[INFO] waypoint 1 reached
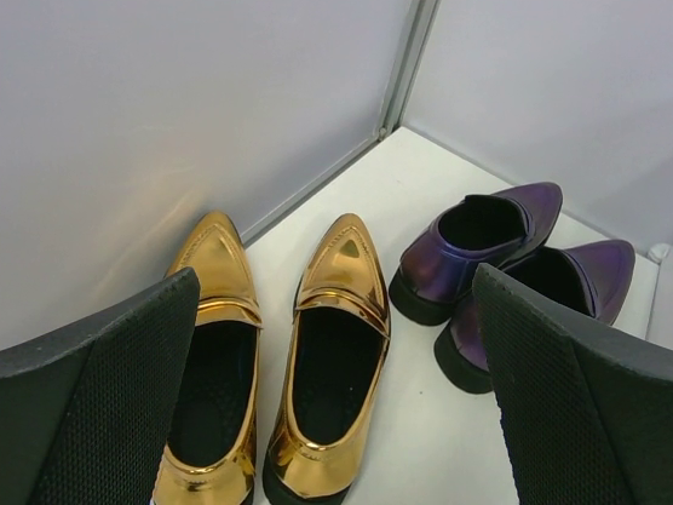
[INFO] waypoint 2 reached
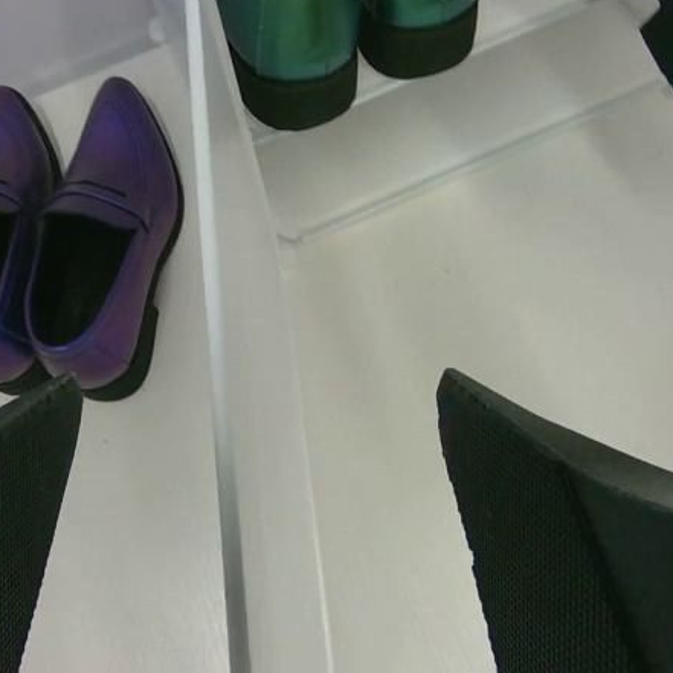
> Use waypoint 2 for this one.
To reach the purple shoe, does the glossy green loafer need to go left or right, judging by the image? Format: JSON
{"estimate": "left"}
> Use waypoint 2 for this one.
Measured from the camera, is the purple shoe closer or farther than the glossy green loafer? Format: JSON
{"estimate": "farther"}
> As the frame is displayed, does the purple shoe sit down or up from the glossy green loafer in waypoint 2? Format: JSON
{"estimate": "down"}
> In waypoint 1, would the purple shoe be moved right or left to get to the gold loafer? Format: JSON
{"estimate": "left"}
